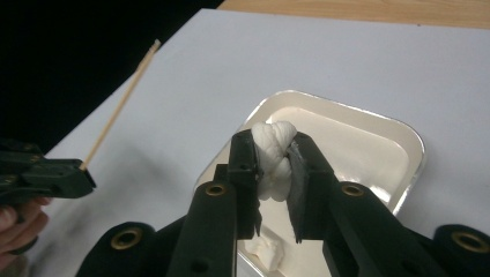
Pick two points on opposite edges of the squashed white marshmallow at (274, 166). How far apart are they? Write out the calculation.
True span ≈ 3.1 cm
Opposite edges: (274, 124), (274, 199)
Span in pixels = 199 − 124 = 75 px
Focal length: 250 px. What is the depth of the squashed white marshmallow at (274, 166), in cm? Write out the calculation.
Distance from the camera = focal length × true span ÷ span in pixels = 250 × 3.1 ÷ 75 = 10.3 cm
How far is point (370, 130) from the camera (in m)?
0.212
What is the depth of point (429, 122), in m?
0.200
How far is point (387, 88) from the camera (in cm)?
23.4
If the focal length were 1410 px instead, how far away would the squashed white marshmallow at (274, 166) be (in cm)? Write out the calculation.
Distance from the camera = focal length × true span ÷ span in pixels = 1410 × 3.1 ÷ 75 = 58.3 cm
